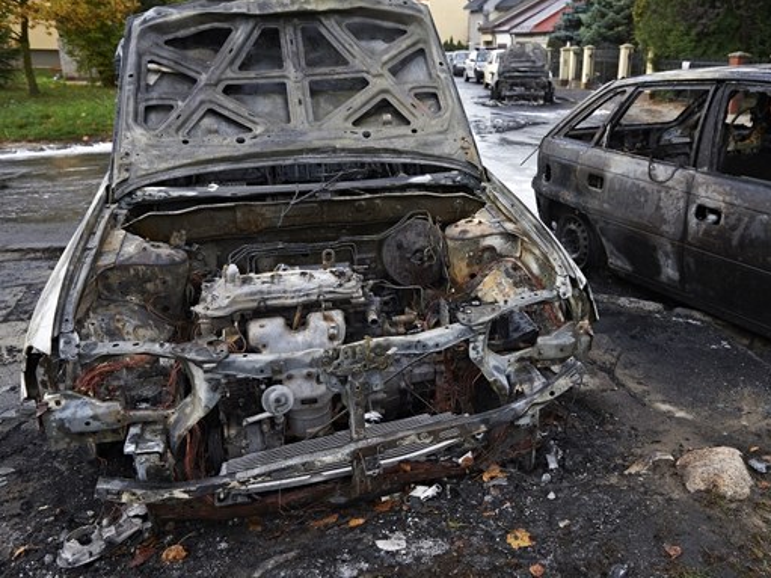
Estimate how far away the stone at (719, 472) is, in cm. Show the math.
Edges: (675, 466), (753, 480)
Actual size ≈ 36.0 cm
Size in the image = √((753 - 675)² + (480 - 466)²) = 79 px
Focal length ≈ 700 px
Depth = focal length · actual size / size in the image = 700 · 36.0 / 79 = 319.0 cm
